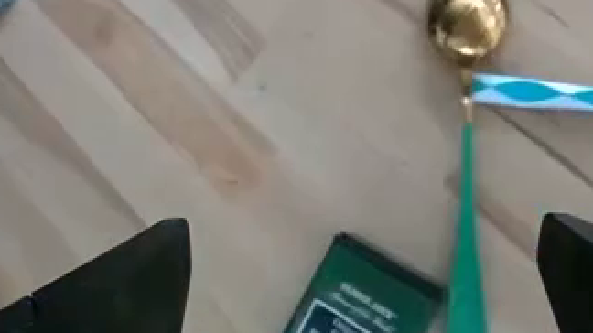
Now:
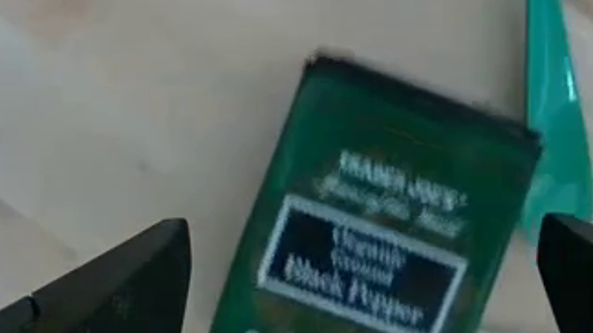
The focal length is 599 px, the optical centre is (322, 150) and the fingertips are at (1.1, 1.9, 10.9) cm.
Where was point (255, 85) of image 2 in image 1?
[318, 239]
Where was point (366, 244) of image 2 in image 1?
[349, 329]
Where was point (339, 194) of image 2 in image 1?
[340, 301]
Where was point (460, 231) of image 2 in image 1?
[393, 331]
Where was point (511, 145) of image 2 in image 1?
[423, 293]
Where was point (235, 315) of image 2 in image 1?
out of view
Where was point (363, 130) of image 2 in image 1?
[354, 273]
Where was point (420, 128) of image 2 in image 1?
[380, 277]
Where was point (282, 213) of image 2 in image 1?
[312, 305]
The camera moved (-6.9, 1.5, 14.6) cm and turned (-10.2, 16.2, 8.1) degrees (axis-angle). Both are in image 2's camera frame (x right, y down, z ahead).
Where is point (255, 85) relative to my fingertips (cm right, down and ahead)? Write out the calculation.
Match in image 1: (318, 239)
Lens distortion: small
With the camera's turn undone = (318, 239) rotated by (10.2, -16.2, -8.1) degrees = (150, 145)
Shift in x = 150 - 255 = -105 px
Pixels from centre = 150 - 322 = -172 px
Depth = (focal length × move right - pixels from centre × move ahead) / shift = (599 × (-6.9) - (-172) × 14.6) / (-105) = (-4133.1 - (-2511.2)) / (-105) = -1621.9 / (-105) = 15.4 cm
Right of the camera = (x - centre x) × depth / focal length = (255 - 322) × 15.4 / 599 = -1.7 cm
Down from the camera = (y - centre y) × depth / focal length = (85 - 150) × 15.4 / 599 = -1.7 cm
From the fingertips = (right, down, depth) - fingertips = (-1.7, -1.7, 15.4) - (1.1, 1.9, 10.9) = (-2.8, -3.6, 4.5) cm
If I closed now, would that point be between the fingertips? no
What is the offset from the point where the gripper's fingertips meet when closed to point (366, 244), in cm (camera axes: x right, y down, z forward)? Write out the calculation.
Match in image 1: (349, 329)
Lens distortion: small
With the camera's turn undone = (349, 329) rotated by (10.2, -16.2, -8.1) degrees = (197, 226)
Shift in x = 197 - 366 = -169 px
Pixels from centre = 197 - 322 = -125 px
Depth = (focal length × move right - pixels from centre × move ahead) / shift = (599 × (-6.9) - (-125) × 14.6) / (-169) = (-4133.1 - (-1825)) / (-169) = -2308.1 / (-169) = 13.7 cm
Right of the camera = (x - centre x) × depth / focal length = (366 - 322) × 13.7 / 599 = 1.0 cm
Down from the camera = (y - centre y) × depth / focal length = (244 - 150) × 13.7 / 599 = 2.1 cm
From the fingertips = (right, down, depth) - fingertips = (1.0, 2.1, 13.7) - (1.1, 1.9, 10.9) = (-0.1, 0.2, 2.8) cm
If I closed now, would that point be between the fingertips? no
